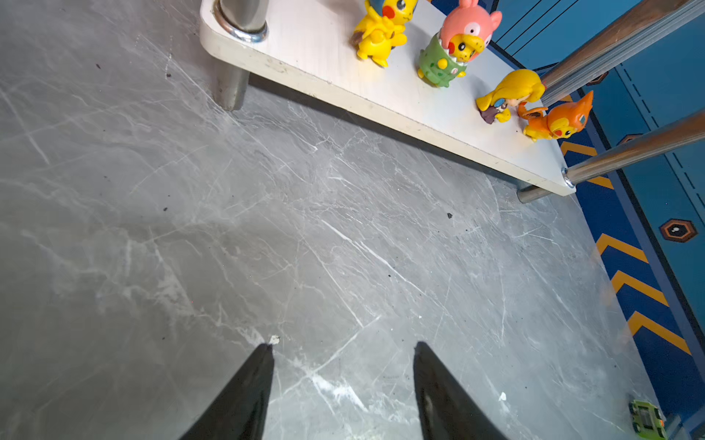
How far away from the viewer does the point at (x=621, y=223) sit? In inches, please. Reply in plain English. By my estimate, the point at (x=621, y=223) is 22.5 inches from the camera.
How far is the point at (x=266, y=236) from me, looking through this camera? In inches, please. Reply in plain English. Measured from the camera, the point at (x=266, y=236) is 7.2 inches away.
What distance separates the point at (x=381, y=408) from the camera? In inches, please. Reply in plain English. The z-distance from the camera to the point at (x=381, y=408) is 7.3 inches.
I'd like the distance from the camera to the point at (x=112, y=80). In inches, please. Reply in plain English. The distance between the camera and the point at (x=112, y=80) comes out to 6.4 inches.
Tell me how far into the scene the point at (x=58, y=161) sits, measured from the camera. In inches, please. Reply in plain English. The range from the camera to the point at (x=58, y=161) is 5.4 inches.
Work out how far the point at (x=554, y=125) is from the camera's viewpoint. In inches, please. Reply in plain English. Looking through the camera, the point at (x=554, y=125) is about 11.9 inches away.
